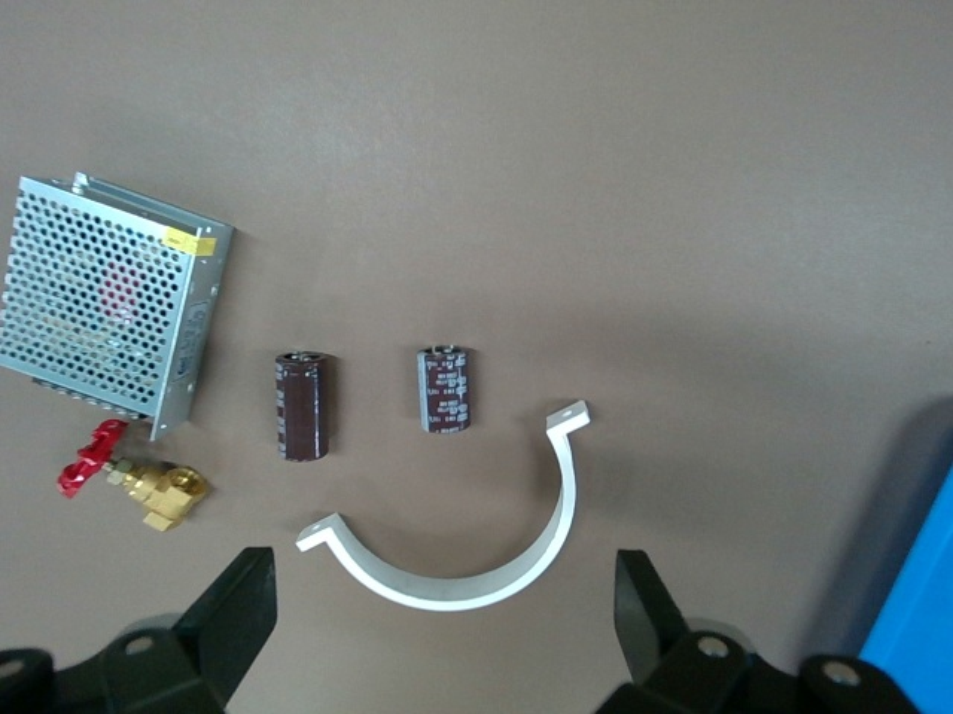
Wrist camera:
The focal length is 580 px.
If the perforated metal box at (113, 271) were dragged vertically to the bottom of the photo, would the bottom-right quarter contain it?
no
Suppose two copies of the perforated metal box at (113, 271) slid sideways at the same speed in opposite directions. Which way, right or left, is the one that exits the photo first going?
left
